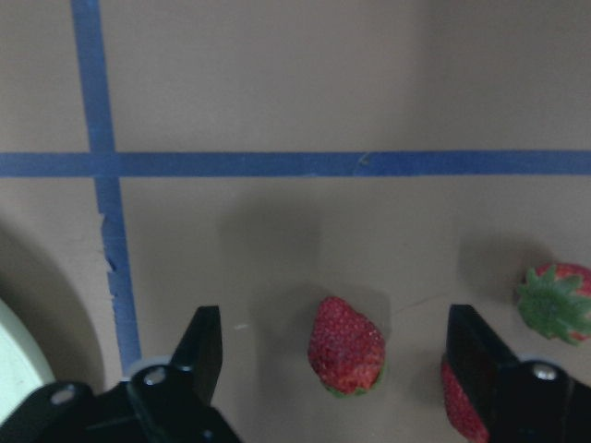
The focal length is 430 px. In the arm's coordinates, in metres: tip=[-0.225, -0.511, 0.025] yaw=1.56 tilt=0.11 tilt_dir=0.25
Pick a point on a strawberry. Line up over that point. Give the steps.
Strawberry: pixel (347, 345)
Where the gripper would land: (330, 300)
Offset right in the picture ≈ 0.005 m
Offset up in the picture ≈ -0.012 m
Picture right, in the arm's axes = (cos(yaw), sin(yaw)) = (cos(1.56), sin(1.56)) = (0.011, 1.000)
Picture up, in the arm's axes = (-sin(yaw), cos(yaw)) = (-1.000, 0.011)
Move = offset right · picture right + offset up · picture up = 0.005 · (0.011, 1.000) + (-0.012) · (-1.000, 0.011) = (0.012, 0.005) m
Goal = tip + move = (-0.225, -0.511) + (0.012, 0.005) = (-0.213, -0.506) m
Length of the move = √(0.012² + 0.005²) = 0.013 m
Lined up before moving (within 0.02 m)? 0.013 < 0.02, so yes
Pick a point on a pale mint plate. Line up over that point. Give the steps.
Pale mint plate: pixel (25, 371)
Where the gripper would land: (330, 300)
Offset right in the picture ≈ -0.127 m
Offset up in the picture ≈ -0.026 m
Picture right, in the arm's axes = (cos(yaw), sin(yaw)) = (cos(1.56), sin(1.56)) = (0.011, 1.000)
Picture up, in the arm's axes = (-sin(yaw), cos(yaw)) = (-1.000, 0.011)
Move = offset right · picture right + offset up · picture up = -0.127 · (0.011, 1.000) + (-0.026) · (-1.000, 0.011) = (0.025, -0.127) m
Goal = tip + move = (-0.225, -0.511) + (0.025, -0.127) = (-0.200, -0.638) m
Length of the move = √(0.025² + (-0.127)²) = 0.129 m
Lined up before moving (within 0.02 m)? 0.129 ≥ 0.02, so no
